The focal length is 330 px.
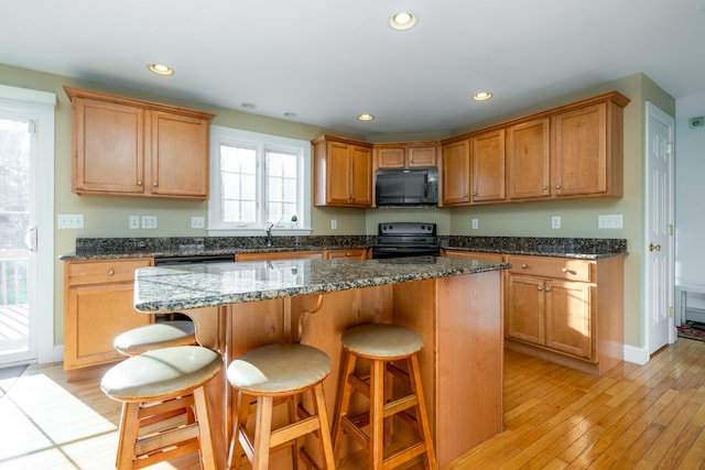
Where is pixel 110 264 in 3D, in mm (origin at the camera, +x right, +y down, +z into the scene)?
(-1794, 221, 2465)

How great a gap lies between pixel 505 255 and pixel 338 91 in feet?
7.10

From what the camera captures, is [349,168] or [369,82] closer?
[369,82]

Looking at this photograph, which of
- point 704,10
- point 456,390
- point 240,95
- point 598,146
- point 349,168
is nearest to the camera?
point 456,390

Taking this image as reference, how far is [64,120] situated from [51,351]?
1.91 meters

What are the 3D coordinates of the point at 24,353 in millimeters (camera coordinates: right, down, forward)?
(-2636, 957, 2672)

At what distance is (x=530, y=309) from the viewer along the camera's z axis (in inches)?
112

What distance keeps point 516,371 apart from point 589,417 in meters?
0.66

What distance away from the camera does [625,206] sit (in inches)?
110

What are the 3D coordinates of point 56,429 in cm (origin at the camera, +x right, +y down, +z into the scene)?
(-161, 106, 180)

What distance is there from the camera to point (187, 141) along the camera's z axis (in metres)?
3.07

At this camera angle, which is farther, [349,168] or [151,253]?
[349,168]

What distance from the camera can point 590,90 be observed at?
3.01 meters

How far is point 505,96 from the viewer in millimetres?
3230

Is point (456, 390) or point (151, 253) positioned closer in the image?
point (456, 390)

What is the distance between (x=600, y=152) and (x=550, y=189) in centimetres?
48

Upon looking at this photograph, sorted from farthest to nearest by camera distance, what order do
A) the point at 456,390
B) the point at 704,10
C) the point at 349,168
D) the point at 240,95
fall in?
the point at 349,168 → the point at 240,95 → the point at 704,10 → the point at 456,390

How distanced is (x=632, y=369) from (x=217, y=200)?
3.97m

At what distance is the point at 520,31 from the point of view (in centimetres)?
215

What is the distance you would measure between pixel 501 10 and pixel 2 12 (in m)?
2.98

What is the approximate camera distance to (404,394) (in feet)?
5.54

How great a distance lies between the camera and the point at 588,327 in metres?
2.48

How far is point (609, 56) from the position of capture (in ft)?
8.11
